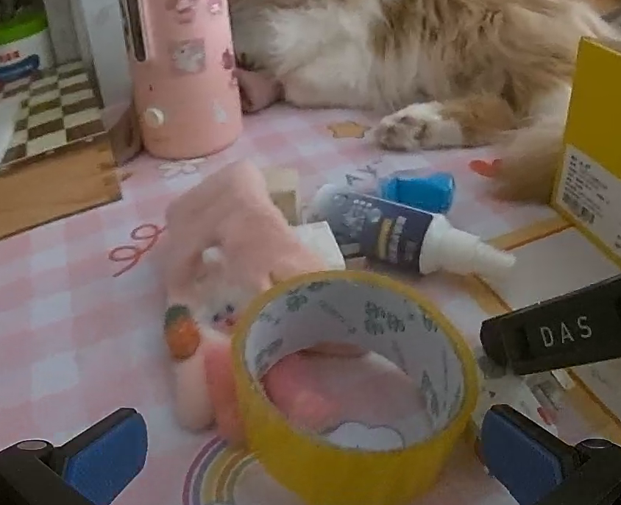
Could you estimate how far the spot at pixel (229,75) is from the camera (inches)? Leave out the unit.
16.1

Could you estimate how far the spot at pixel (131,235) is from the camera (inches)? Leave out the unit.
13.4

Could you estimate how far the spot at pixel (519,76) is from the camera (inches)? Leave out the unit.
16.2

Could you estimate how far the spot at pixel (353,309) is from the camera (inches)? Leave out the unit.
8.9

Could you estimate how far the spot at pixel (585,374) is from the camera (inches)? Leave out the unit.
9.1

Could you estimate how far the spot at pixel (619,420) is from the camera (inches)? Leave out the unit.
8.2

